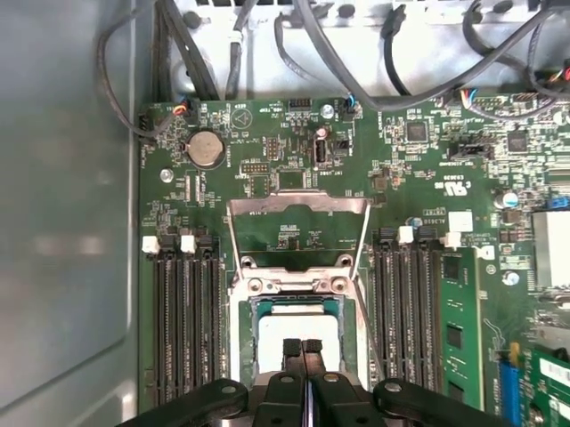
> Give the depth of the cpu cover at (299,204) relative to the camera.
Its depth is about 8.0 inches.
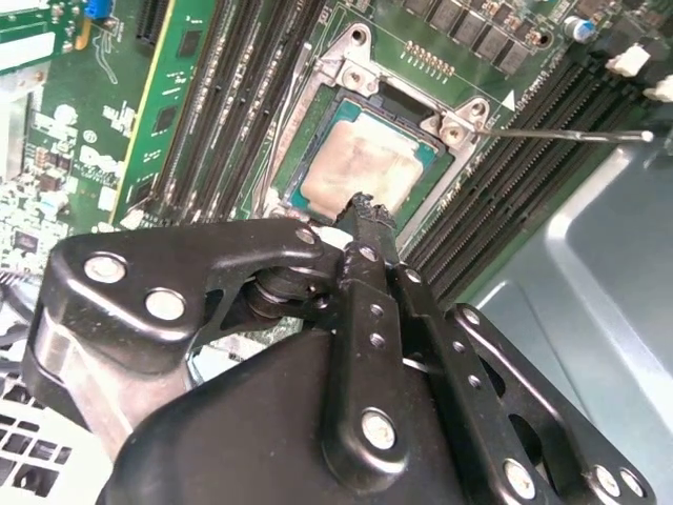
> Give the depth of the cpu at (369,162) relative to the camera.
Its depth is about 6.9 inches.
